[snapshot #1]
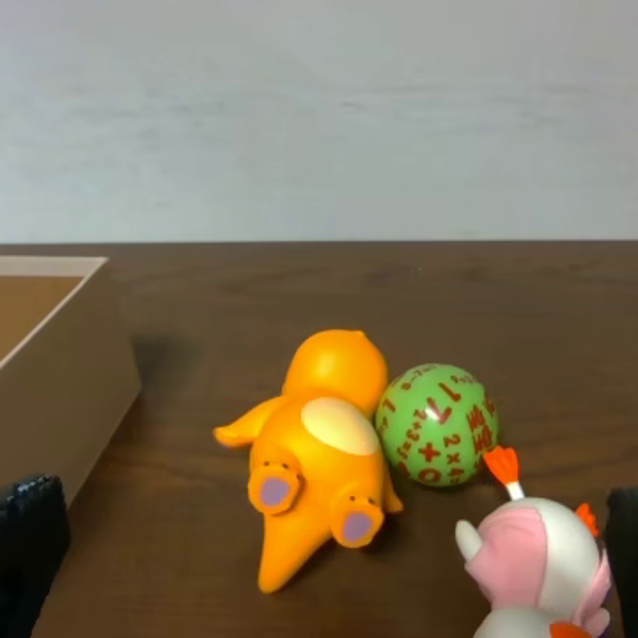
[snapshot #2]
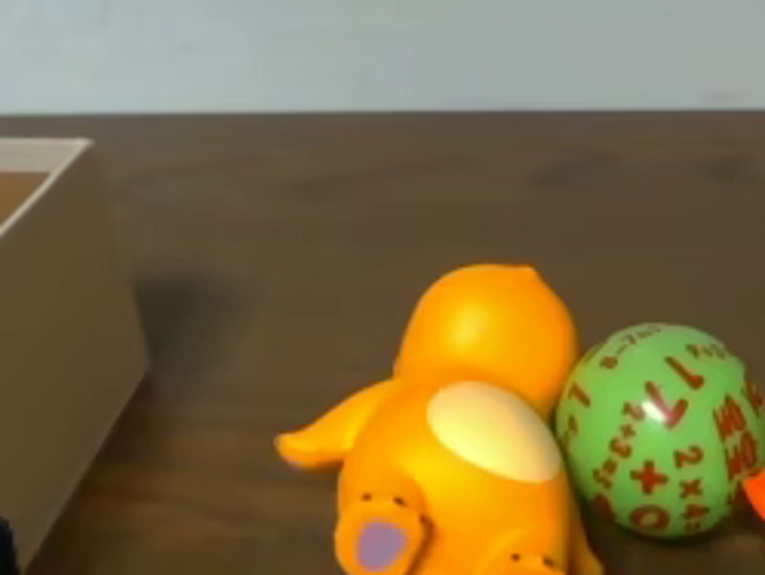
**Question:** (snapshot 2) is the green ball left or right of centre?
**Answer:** right

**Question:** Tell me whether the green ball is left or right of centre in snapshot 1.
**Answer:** right

